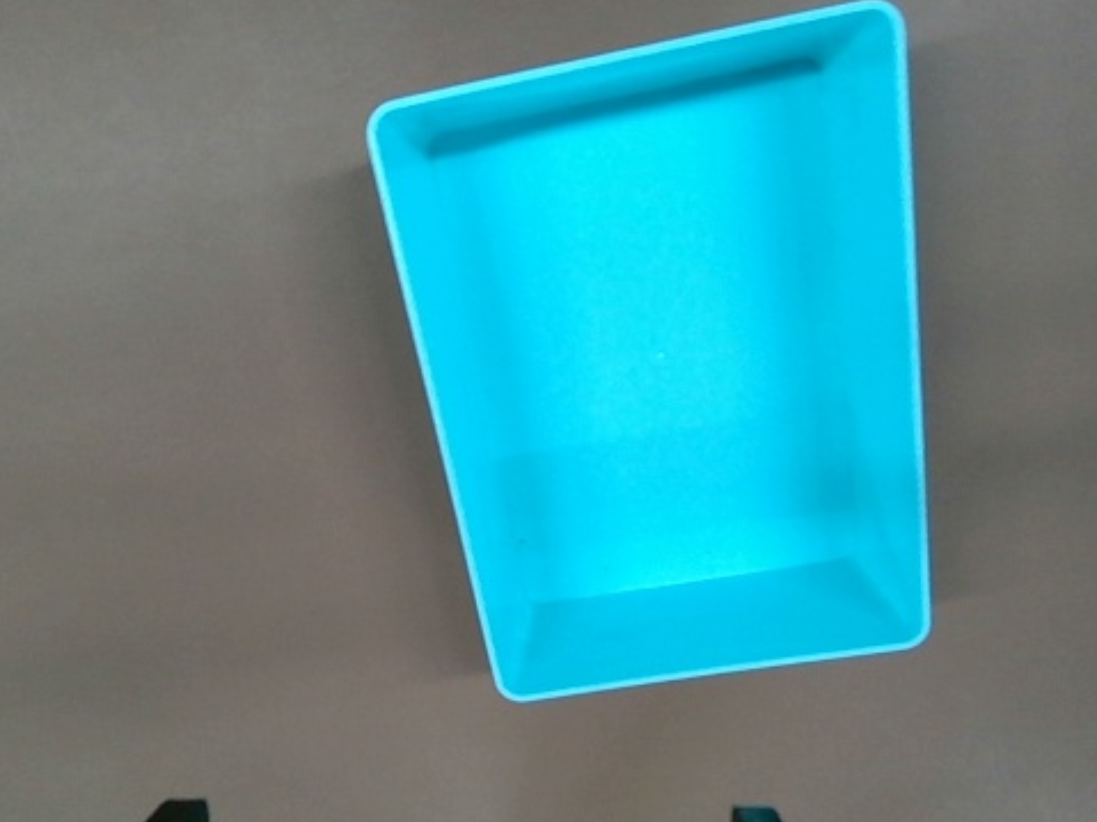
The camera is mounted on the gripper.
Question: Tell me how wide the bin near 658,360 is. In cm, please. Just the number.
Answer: 24.4

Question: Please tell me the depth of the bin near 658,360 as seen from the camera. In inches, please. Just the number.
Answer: 21.0

